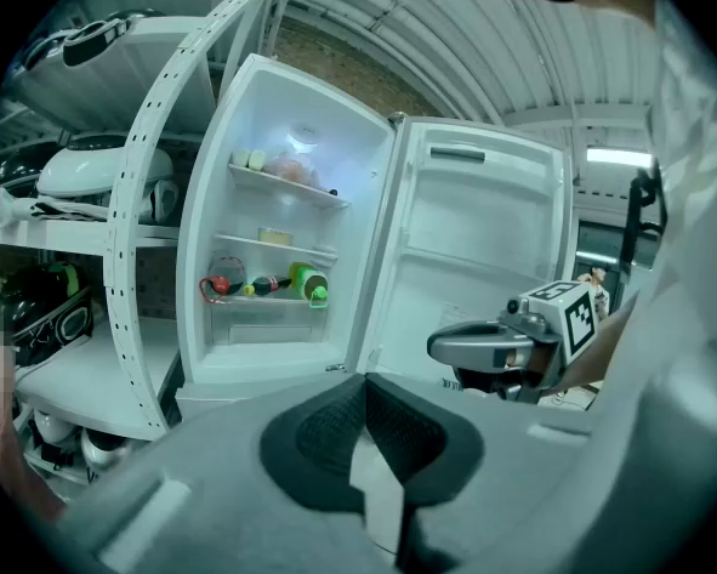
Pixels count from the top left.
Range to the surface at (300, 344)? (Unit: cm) 61.4cm
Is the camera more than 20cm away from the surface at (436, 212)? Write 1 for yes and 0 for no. 1
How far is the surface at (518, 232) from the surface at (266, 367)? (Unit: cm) 73.3cm
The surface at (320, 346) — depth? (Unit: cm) 63.4cm
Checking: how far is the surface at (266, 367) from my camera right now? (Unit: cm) 46.0cm
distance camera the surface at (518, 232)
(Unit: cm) 33.3cm
